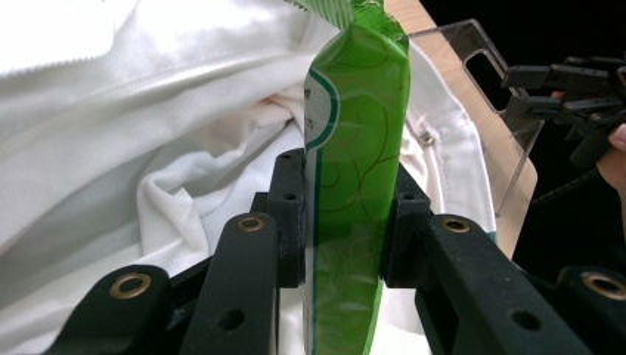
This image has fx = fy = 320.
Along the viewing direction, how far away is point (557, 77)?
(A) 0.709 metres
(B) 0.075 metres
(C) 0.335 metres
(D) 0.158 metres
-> C
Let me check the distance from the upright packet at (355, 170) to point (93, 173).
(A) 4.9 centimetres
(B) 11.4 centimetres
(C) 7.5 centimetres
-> B
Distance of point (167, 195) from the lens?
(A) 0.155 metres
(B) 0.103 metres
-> A
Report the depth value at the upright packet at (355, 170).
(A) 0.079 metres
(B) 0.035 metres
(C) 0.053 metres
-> A
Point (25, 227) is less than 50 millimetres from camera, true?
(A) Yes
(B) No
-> B
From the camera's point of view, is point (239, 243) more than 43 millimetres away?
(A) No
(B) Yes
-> B
